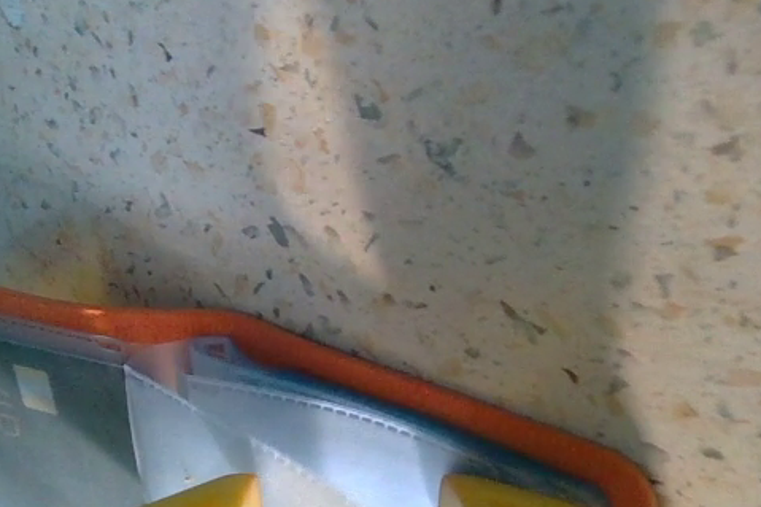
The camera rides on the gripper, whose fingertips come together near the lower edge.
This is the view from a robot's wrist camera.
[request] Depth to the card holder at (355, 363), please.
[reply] Approximately 9.8cm.
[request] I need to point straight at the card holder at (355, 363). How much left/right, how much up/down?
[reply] 0.1cm right, then 1.6cm up.
